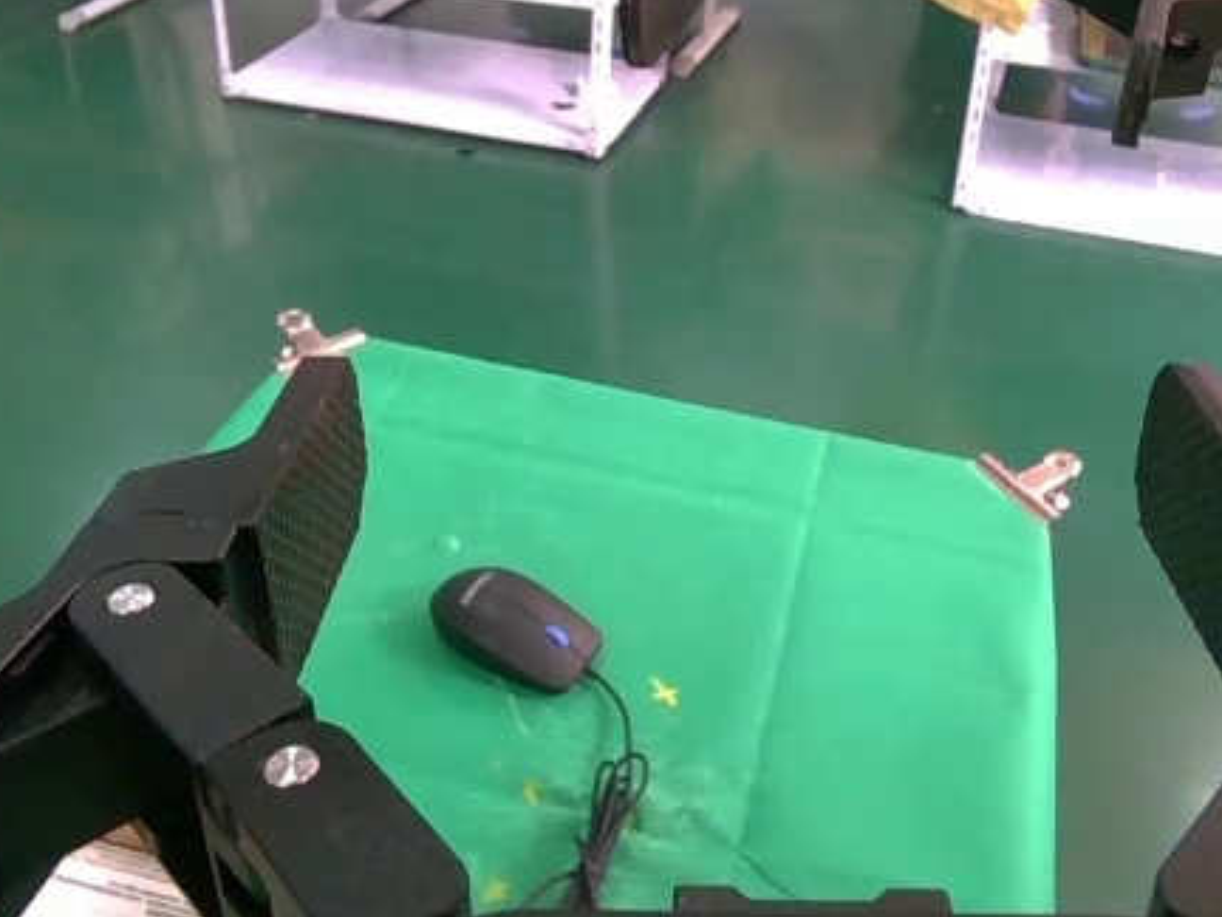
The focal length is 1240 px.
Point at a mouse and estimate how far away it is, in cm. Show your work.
Location: (510, 626)
Opposite edges: (440, 589), (589, 664)
Apparent size = √((589 - 440)² + (664 - 589)²) = 167 px
True size ≈ 9.6 cm
Distance = focal length × true size / apparent size = 1240 × 9.6 / 167 = 71.3 cm
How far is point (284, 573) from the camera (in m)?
0.13
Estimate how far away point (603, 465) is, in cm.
86.7
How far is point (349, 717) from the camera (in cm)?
67.8
